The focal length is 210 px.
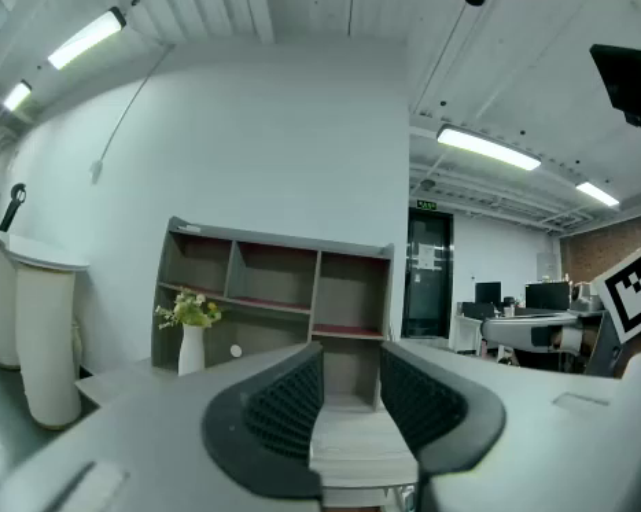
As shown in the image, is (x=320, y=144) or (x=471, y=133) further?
(x=471, y=133)

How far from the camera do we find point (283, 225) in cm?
85.2

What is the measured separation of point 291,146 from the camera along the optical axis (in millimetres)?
907

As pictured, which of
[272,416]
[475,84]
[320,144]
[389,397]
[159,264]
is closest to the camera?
[272,416]

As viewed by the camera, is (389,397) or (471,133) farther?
(471,133)

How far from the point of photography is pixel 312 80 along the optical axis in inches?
38.33

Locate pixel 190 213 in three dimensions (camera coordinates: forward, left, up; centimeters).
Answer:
(88.7, 60.9, 18.8)

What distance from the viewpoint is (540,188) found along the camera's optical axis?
7.331 feet

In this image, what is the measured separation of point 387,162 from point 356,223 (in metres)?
0.342

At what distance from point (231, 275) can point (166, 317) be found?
261mm

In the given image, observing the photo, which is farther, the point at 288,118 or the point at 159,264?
the point at 288,118

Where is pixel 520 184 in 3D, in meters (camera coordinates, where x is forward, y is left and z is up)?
(2.326, -3.241, 1.138)

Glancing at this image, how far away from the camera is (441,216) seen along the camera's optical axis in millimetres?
3581

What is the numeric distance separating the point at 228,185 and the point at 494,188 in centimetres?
356.3

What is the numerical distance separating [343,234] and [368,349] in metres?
0.472

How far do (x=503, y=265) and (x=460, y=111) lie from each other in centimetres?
329.0

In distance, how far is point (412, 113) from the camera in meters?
1.722

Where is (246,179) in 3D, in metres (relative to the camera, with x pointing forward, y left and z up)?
(0.894, 0.344, 0.345)

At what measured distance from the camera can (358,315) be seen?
78.3 cm

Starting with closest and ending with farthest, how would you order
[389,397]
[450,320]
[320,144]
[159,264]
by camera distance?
[389,397]
[159,264]
[320,144]
[450,320]

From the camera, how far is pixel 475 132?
4.187ft

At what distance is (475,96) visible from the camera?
1.281 m

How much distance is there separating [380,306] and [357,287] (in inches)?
4.64
